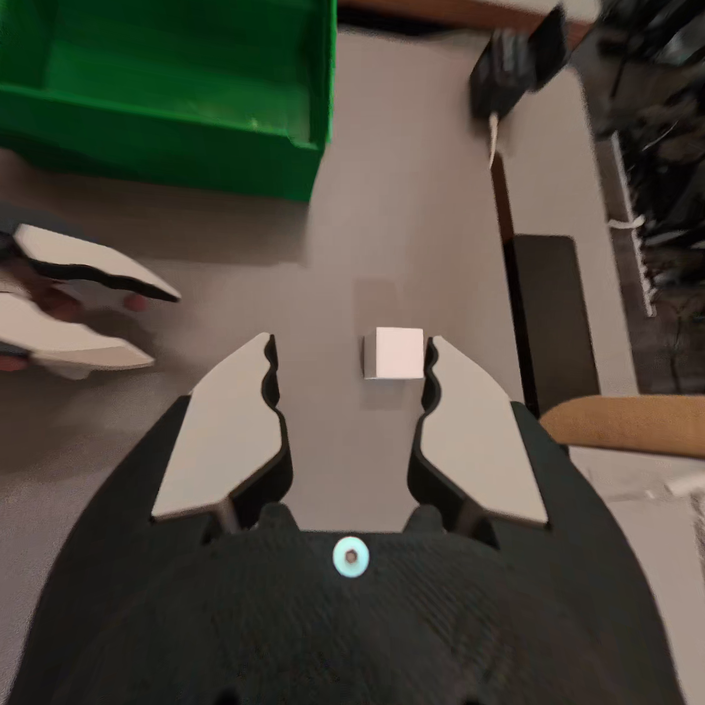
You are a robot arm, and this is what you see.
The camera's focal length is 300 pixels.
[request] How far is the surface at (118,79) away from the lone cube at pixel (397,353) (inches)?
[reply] ~16.1 inches
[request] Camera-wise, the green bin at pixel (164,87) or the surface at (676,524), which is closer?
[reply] The surface at (676,524) is closer.
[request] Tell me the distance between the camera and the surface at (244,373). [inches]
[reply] 3.9 inches, roughly.
